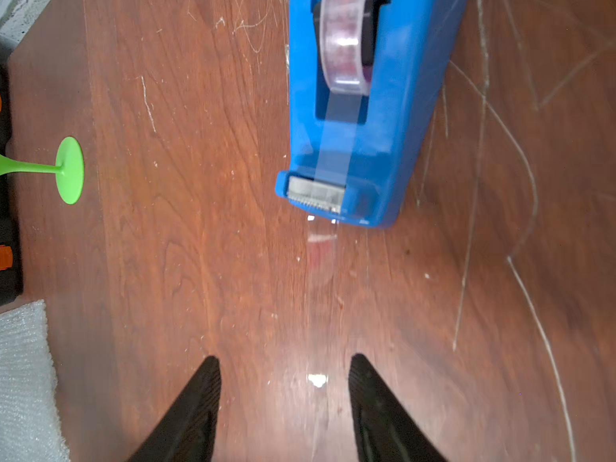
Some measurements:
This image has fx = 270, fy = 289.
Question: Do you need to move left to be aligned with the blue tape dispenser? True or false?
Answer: false

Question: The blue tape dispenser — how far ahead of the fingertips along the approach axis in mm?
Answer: around 39 mm

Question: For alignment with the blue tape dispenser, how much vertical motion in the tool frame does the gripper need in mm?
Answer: 98 mm up

